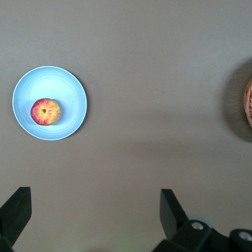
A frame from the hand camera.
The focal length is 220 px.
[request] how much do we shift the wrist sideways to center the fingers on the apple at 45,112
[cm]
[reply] left: 15 cm
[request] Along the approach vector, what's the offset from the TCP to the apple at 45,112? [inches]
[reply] 15 in
